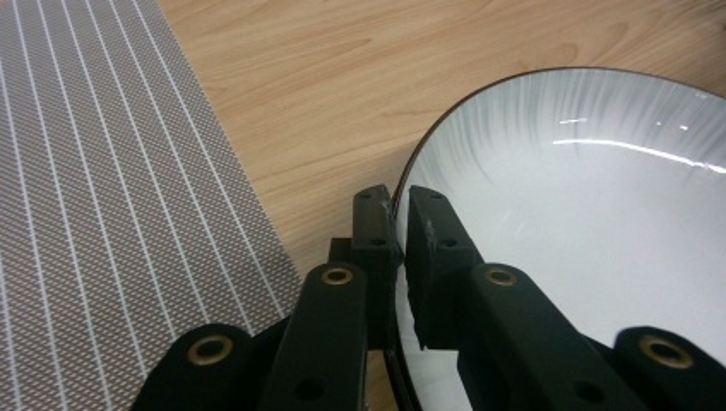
Estimate how far the plate located at (581, 223) lies from the spot at (285, 48) in the physical scene.
1) 184 millimetres 2) 91 millimetres
Answer: 1)
Taking the spot at (355, 178) as the closer one, how much farther is the spot at (96, 33)?
1) 173 millimetres 2) 66 millimetres 3) 107 millimetres 4) 41 millimetres
Answer: 4)
Relative to the spot at (355, 129), how far back does the spot at (502, 38) sit?
1) 88 millimetres 2) 22 millimetres 3) 44 millimetres
Answer: 3)
The spot at (285, 48) is it farther from camera than the spot at (338, 168)?
1) Yes 2) No
Answer: 1)
Depth of the plate located at (581, 223) from the viewer?
1) 274 millimetres 2) 167 millimetres
Answer: 2)
